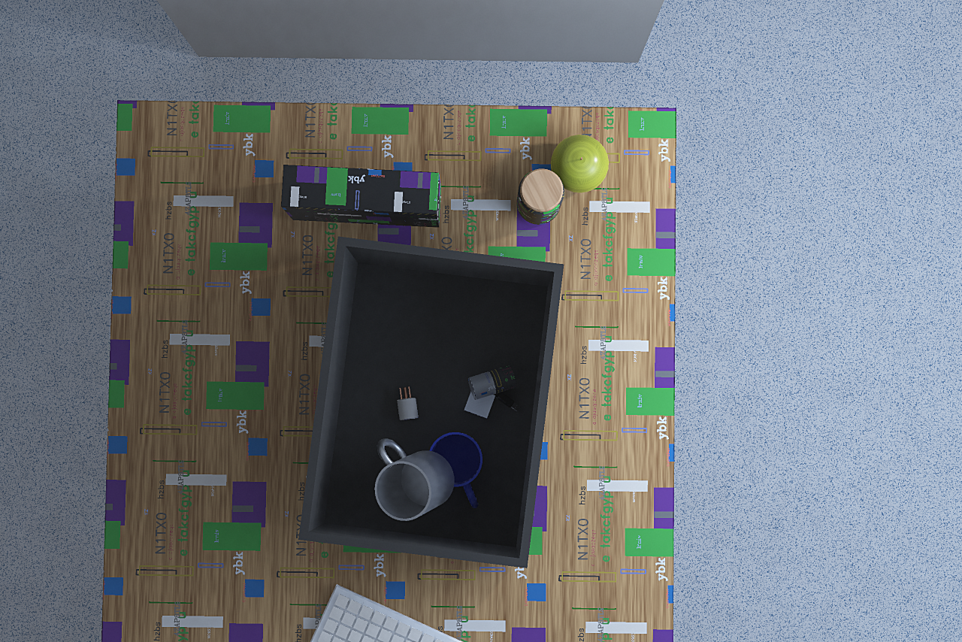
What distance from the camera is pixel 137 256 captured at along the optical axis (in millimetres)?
2399

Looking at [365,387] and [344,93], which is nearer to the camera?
[365,387]

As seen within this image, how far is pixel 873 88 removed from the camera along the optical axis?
3147mm

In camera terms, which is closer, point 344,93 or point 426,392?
point 426,392

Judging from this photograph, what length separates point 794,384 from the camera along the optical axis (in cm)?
310.8

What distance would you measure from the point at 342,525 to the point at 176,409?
0.292 meters

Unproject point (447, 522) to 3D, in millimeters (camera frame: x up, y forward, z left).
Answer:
(-289, 2369, 48)

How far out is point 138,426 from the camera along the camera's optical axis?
238.2cm

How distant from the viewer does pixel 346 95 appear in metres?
3.147

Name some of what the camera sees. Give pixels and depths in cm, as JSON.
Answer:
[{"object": "charger", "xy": [407, 406], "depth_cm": 234.3}]

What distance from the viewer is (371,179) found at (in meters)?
2.260

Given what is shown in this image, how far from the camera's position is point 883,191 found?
123.36 inches

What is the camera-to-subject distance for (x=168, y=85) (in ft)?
10.330

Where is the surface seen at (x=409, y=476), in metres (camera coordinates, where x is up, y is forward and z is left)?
(-0.215, 2.278, 0.099)

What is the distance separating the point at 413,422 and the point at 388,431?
38 mm

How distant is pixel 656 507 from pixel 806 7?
122.7 centimetres

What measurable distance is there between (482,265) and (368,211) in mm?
181
